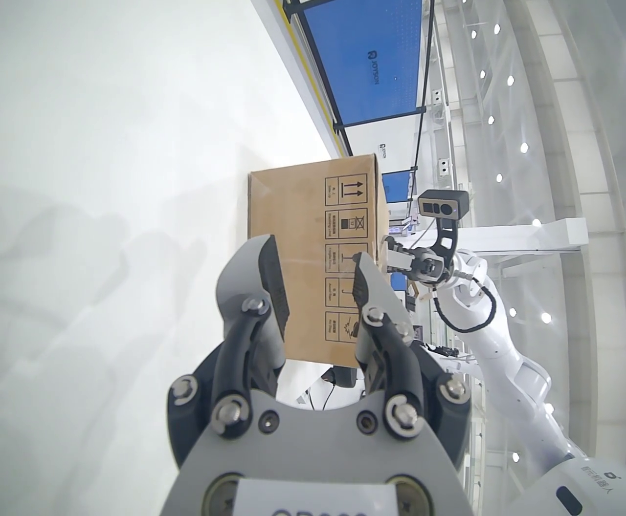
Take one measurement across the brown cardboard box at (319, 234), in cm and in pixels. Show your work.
Real size: about 23.2 cm
Edge pixels: (309, 164), (339, 364)
Apparent size = sqrt((339 - 309)^2 + (364 - 164)^2) = 202 px
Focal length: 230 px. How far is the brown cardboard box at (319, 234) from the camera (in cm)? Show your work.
Depth = focal length * real size / apparent size = 230 * 23.2 / 202 = 26.4 cm
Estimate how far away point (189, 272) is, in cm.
21.6
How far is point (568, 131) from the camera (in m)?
4.149
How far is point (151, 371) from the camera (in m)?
0.179
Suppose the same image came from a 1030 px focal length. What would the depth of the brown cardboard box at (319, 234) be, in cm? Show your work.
Depth = focal length * real size / apparent size = 1030 * 23.2 / 202 = 118.3 cm
